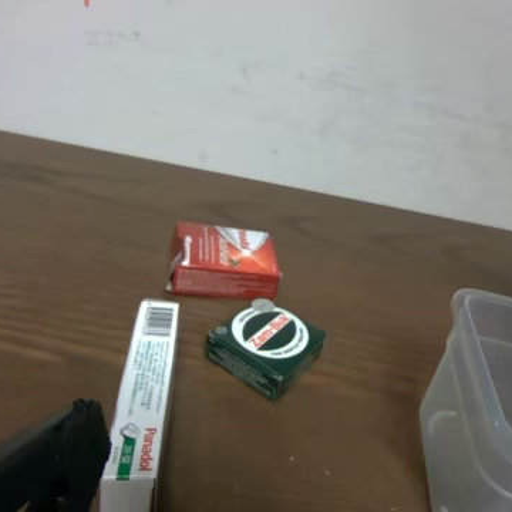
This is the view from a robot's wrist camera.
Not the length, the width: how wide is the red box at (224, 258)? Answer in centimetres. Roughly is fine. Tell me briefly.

The red box at (224, 258) is approximately 9 centimetres in width.

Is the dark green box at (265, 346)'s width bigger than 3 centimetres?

yep

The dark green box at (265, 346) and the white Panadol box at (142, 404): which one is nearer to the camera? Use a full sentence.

Out of the dark green box at (265, 346) and the white Panadol box at (142, 404), closest to the camera is the white Panadol box.

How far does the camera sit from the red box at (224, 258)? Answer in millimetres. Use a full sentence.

From the viewpoint of this photo, the red box at (224, 258) is 385 millimetres away.

